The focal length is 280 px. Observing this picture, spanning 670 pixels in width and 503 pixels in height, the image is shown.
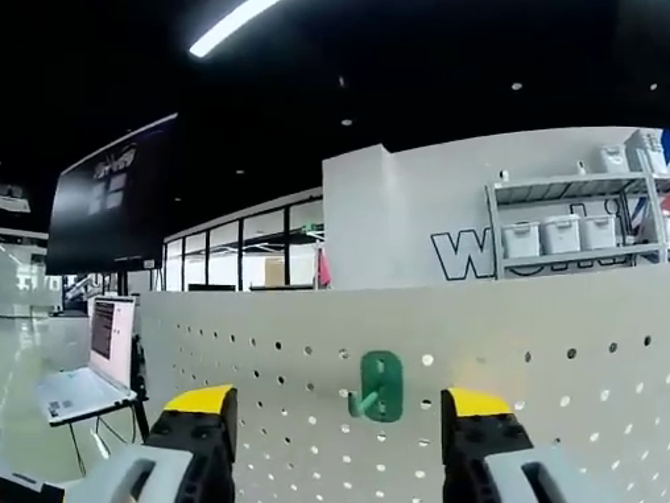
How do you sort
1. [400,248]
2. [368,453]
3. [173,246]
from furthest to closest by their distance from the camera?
1. [173,246]
2. [400,248]
3. [368,453]

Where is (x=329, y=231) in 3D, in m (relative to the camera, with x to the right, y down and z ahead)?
(-0.062, -0.209, 2.952)

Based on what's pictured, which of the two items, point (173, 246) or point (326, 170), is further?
point (173, 246)

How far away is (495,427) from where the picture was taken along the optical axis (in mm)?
63

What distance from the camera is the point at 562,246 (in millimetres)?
1481

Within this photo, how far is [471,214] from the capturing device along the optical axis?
2354 mm

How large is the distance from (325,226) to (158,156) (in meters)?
2.502

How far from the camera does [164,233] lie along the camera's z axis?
47.5 cm

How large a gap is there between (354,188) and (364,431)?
2.833 m

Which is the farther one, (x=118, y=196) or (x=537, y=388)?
(x=118, y=196)

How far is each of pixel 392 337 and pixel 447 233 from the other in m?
2.545

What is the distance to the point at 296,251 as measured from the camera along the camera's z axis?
4.032 metres

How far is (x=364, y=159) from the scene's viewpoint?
9.367 ft

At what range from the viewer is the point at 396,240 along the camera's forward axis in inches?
104.39

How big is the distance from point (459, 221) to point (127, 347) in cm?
257.8

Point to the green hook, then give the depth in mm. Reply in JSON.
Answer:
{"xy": [379, 386], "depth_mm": 143}

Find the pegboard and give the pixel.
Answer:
(582, 386)

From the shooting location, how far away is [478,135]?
2.445 m

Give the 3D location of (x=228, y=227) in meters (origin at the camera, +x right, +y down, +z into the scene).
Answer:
(-1.909, -0.437, 4.770)
